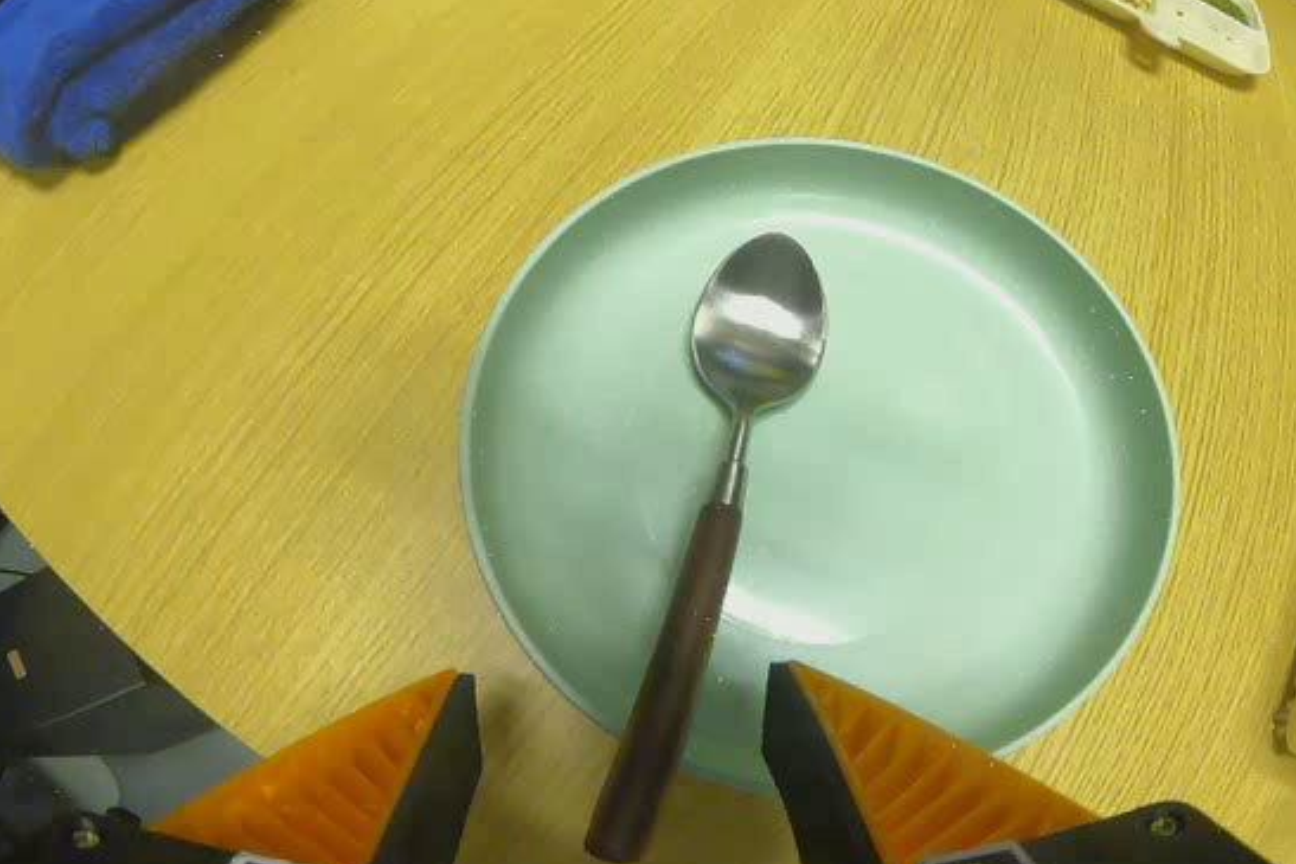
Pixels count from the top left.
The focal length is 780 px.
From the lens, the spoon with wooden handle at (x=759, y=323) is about 22.4 cm away.
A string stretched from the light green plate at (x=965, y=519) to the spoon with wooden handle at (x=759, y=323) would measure 9.0 cm.
